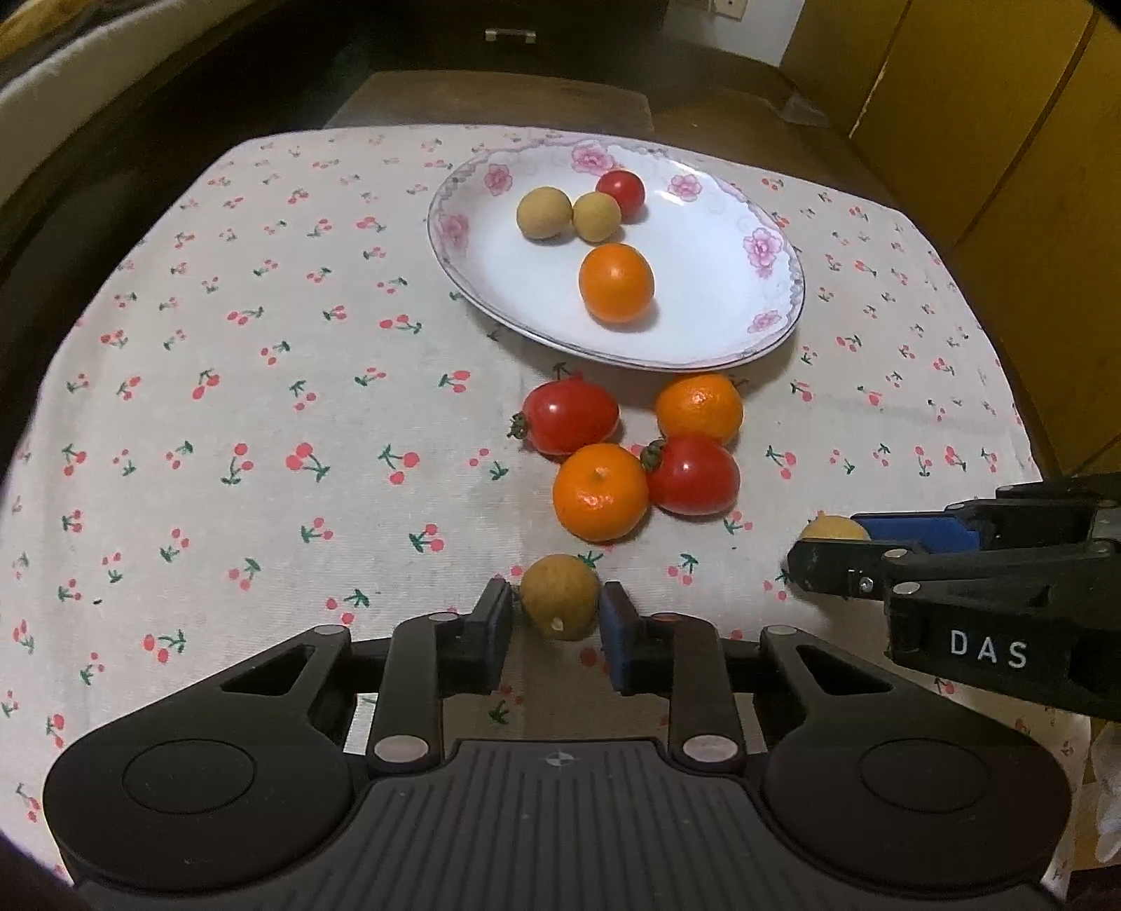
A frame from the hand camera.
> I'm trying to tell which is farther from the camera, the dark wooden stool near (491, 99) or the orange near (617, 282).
dark wooden stool
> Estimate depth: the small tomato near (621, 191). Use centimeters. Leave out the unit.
25.7
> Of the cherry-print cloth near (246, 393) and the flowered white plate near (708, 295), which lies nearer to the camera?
cherry-print cloth
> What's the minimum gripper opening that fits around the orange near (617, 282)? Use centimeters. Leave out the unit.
3.4
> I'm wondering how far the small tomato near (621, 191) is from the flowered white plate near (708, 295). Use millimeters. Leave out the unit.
76
